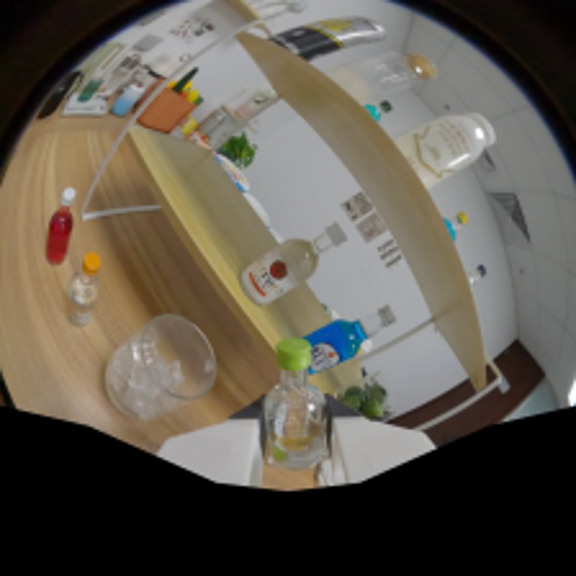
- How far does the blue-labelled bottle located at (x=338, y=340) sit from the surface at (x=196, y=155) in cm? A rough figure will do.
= 31
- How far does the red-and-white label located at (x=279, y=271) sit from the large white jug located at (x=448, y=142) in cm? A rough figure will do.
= 19
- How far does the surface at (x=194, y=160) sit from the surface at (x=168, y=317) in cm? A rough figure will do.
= 23
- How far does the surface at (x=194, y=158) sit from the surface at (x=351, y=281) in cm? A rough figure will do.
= 189
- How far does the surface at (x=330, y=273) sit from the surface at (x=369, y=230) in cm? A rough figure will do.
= 53
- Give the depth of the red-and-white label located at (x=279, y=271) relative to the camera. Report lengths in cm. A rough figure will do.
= 18
